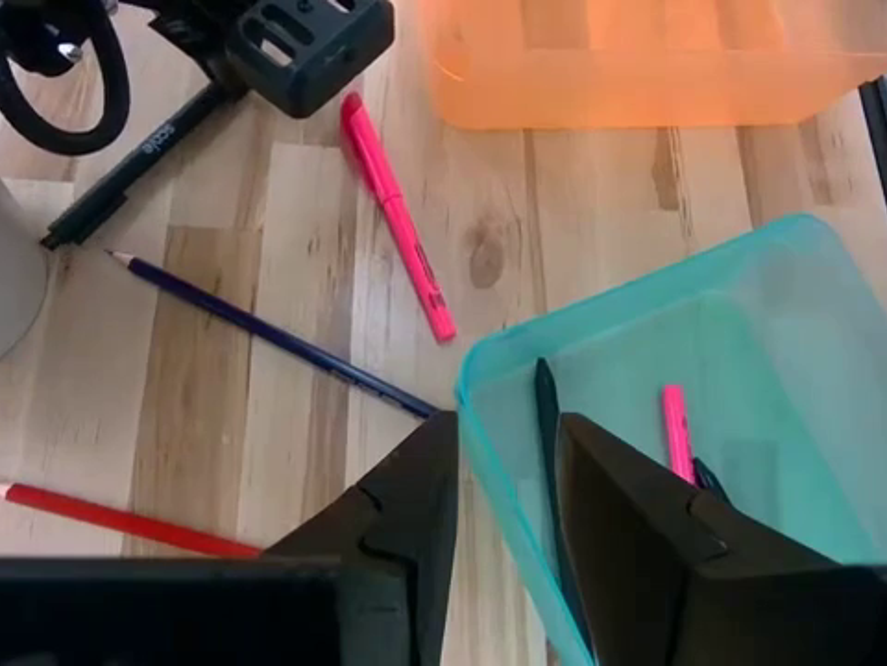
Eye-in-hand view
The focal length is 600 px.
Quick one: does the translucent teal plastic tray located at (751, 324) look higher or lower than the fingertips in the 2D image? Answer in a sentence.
The translucent teal plastic tray located at (751, 324) is higher in the 2D image.
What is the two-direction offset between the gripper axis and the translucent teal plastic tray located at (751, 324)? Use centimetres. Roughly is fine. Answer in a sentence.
To center the translucent teal plastic tray located at (751, 324) on the tool axis, the gripper moves 14 cm to the right and 5 cm down.
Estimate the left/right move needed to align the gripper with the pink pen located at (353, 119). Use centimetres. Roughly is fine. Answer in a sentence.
The lateral shift required before the jaws line up with the pink pen located at (353, 119) is 7 cm to the left.
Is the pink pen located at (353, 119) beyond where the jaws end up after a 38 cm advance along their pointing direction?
no
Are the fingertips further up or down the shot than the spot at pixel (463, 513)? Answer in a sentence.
The fingertips are further up in the shot.
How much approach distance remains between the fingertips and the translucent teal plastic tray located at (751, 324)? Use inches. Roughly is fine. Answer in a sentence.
Depth-wise, along the approach, the translucent teal plastic tray located at (751, 324) lies in front of the fingers by 8 in.
